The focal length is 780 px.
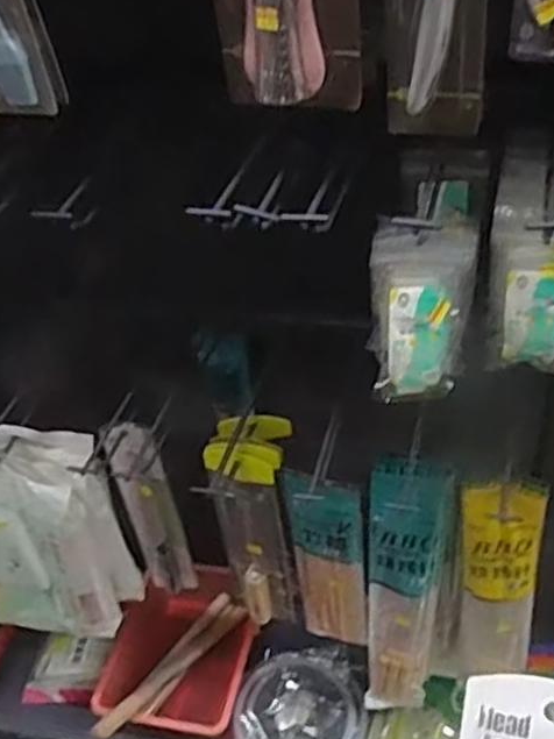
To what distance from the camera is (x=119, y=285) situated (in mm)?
1332

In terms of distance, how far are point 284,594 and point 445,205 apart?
22.36 inches

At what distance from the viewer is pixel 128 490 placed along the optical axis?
1.088 metres

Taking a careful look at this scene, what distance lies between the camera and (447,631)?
3.716 ft

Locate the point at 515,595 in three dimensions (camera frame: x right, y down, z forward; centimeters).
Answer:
(30.0, 28.6, 95.7)

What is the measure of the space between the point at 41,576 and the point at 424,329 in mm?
687

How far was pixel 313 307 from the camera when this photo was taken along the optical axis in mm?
1039

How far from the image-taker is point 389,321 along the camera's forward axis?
684 millimetres

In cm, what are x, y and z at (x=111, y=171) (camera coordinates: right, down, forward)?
(-25.4, -30.1, 122.0)

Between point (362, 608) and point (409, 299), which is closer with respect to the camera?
point (409, 299)

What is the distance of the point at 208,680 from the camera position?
1449mm

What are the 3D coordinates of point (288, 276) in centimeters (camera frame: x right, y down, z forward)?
(1.5, -12.2, 104.1)

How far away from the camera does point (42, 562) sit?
3.483 ft

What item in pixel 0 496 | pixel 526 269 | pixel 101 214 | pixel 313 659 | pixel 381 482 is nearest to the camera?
pixel 526 269

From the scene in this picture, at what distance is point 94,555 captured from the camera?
106.6 centimetres

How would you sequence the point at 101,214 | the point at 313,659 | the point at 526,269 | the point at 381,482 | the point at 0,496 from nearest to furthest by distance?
the point at 526,269 < the point at 381,482 < the point at 0,496 < the point at 101,214 < the point at 313,659

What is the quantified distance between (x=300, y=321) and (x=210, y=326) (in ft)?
0.475

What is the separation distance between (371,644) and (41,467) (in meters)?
0.520

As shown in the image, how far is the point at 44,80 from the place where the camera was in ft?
2.144

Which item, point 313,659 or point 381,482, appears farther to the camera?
point 313,659

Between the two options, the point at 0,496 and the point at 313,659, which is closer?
the point at 0,496

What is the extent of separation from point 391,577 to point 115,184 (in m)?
0.728

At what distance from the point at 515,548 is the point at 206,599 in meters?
0.800
